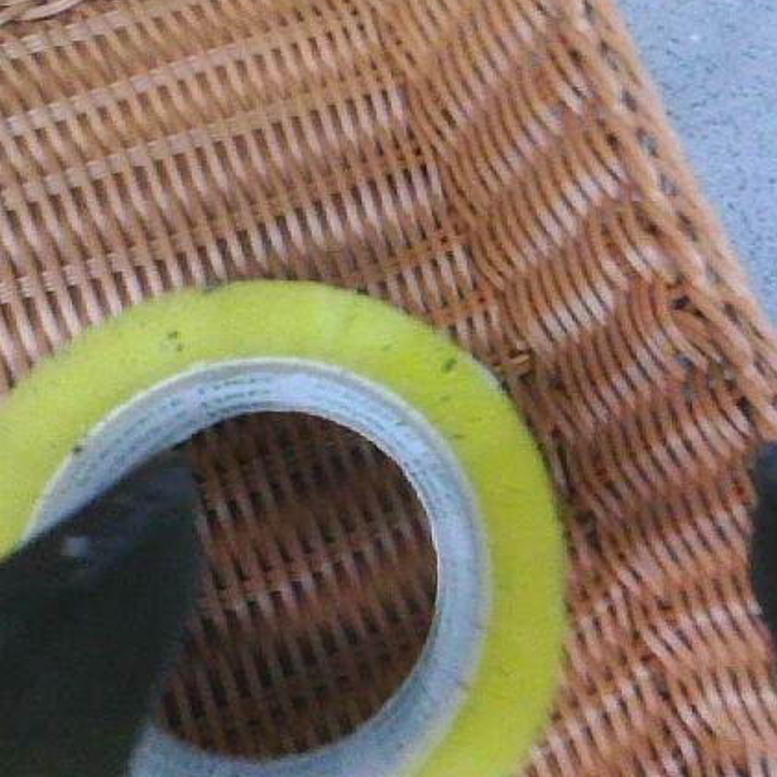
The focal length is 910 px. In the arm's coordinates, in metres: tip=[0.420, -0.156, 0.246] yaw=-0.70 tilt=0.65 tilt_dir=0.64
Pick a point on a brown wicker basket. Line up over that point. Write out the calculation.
Brown wicker basket: at (388, 95)
Going straight down, the gripper lands at: (376, 553)
Gap right in the image ≈ -0.003 m
Gap up in the image ≈ 0.124 m
Image right, in the arm's axes = (cos(yaw), sin(yaw)) = (cos(-0.70), sin(-0.70)) = (0.765, -0.644)
Image up, in the arm's axes = (-sin(yaw), cos(yaw)) = (0.644, 0.765)
Move = gap right × image right + gap up × image up = -0.003 × (0.765, -0.644) + 0.124 × (0.644, 0.765) = (0.078, 0.097) m
Goal = tip + move = (0.420, -0.156) + (0.078, 0.097) = (0.498, -0.059) m
Distance to move = √(0.078² + 0.097²) = 0.124 m
Lined up to begin with (within 0.02 m)? 0.124 ≥ 0.02, so no
